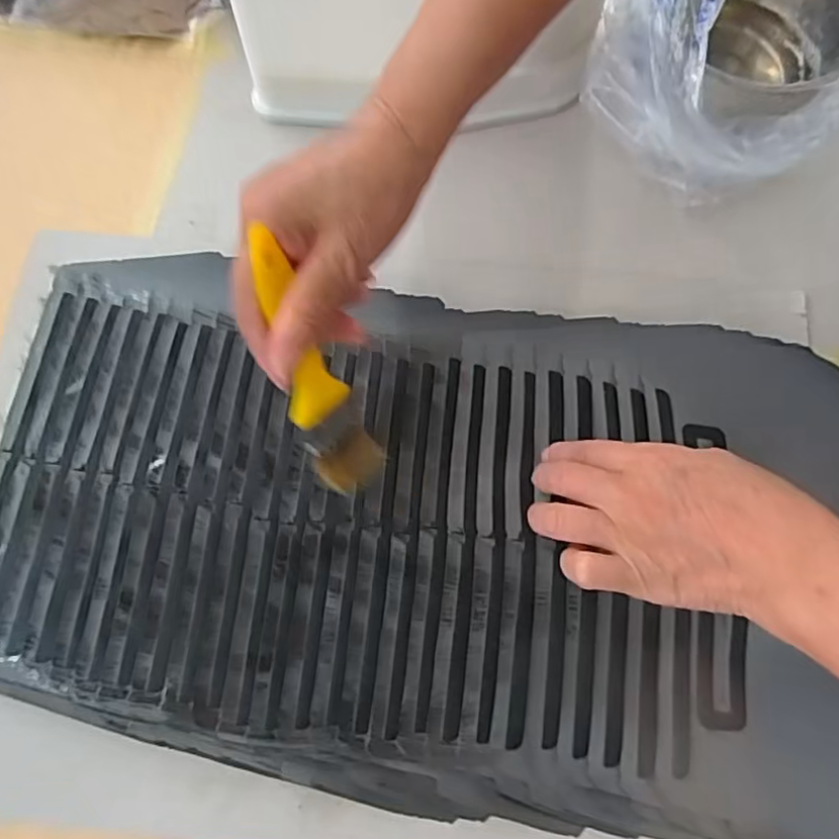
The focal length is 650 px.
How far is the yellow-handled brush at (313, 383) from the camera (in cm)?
34.3
